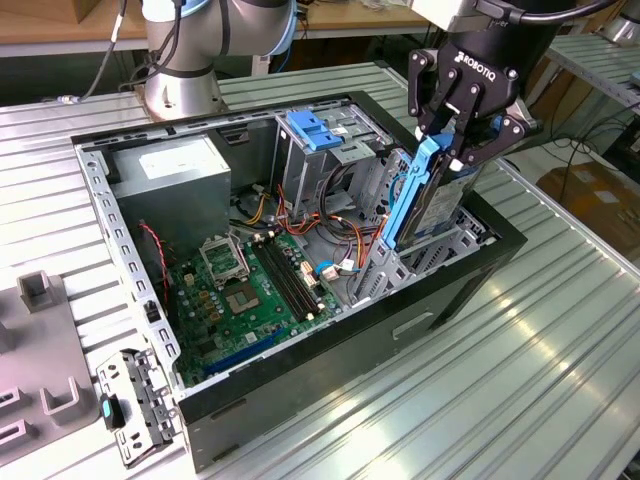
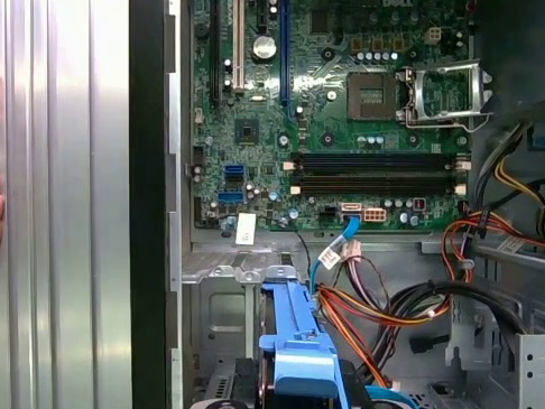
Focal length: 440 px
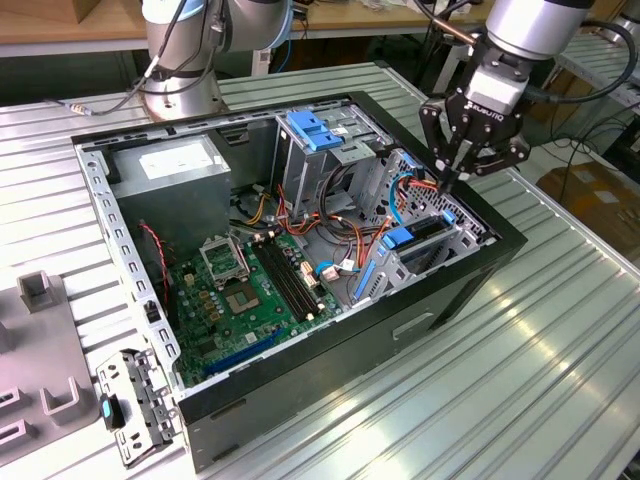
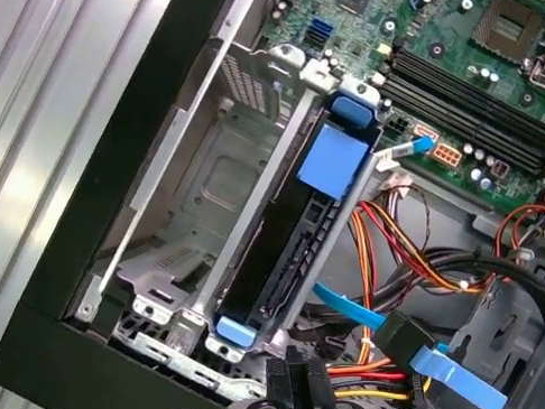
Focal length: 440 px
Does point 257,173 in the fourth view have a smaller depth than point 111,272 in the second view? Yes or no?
Yes.
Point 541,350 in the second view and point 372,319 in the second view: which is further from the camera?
Point 372,319 in the second view.
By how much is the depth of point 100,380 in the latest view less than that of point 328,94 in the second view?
21.7 centimeters.
